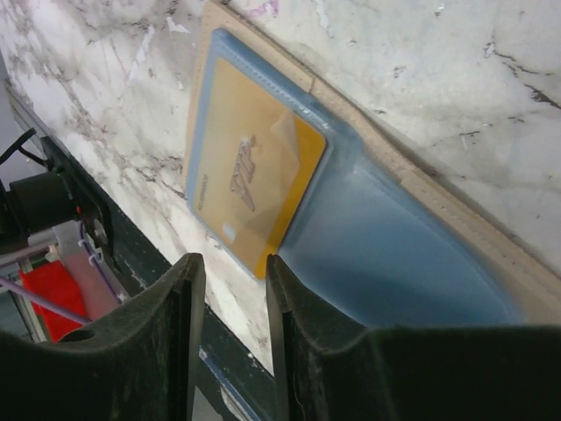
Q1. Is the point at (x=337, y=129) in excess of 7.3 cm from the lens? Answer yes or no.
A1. yes

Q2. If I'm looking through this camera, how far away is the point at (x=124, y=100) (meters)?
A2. Close to 0.244 m.

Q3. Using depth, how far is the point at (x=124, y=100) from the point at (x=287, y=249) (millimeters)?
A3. Roughly 166 mm in a straight line.

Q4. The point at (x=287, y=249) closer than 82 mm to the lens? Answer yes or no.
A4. no

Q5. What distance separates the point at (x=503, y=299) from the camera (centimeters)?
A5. I'd say 9.9 cm.

